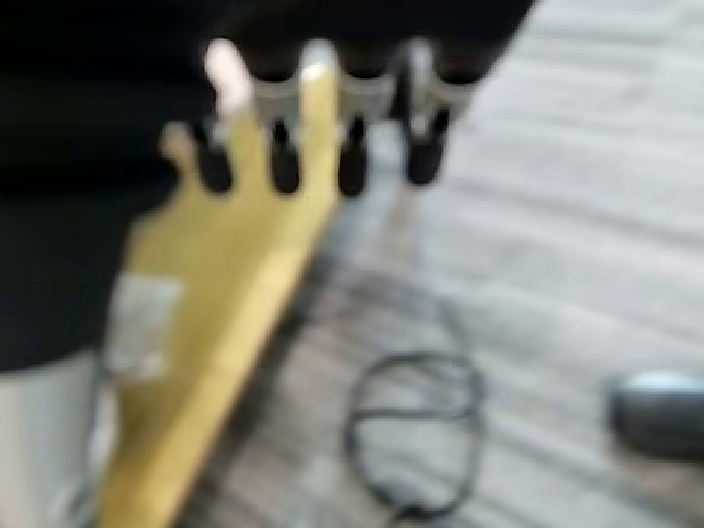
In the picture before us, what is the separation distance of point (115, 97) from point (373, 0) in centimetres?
4.5

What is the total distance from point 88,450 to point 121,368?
1.079 feet

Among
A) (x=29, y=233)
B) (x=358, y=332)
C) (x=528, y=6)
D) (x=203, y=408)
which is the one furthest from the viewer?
(x=358, y=332)

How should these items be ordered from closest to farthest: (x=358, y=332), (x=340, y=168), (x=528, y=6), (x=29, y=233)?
(x=29, y=233), (x=528, y=6), (x=340, y=168), (x=358, y=332)

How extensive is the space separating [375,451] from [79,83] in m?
0.47

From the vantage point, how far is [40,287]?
75 millimetres

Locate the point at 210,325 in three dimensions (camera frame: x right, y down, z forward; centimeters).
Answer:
(-12.9, 5.7, 43.3)

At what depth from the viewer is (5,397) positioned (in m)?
0.09

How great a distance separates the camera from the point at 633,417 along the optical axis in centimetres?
41.9

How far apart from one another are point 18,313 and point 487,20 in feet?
0.31

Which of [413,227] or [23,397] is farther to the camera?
[413,227]

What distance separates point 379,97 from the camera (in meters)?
0.13

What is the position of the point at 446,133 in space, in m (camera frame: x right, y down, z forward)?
(0.027, -0.036, 0.135)

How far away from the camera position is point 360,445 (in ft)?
1.55

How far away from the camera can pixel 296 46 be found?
0.324ft

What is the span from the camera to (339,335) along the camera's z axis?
0.53 metres

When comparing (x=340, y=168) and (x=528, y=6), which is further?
(x=340, y=168)

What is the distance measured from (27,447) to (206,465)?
0.45 meters

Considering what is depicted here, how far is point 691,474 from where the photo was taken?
0.40 metres

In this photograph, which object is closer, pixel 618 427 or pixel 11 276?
pixel 11 276

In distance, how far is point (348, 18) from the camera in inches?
3.29

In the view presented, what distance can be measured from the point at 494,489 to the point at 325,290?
0.26 metres

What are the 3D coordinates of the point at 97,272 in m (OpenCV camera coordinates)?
(-0.042, 0.001, 0.077)
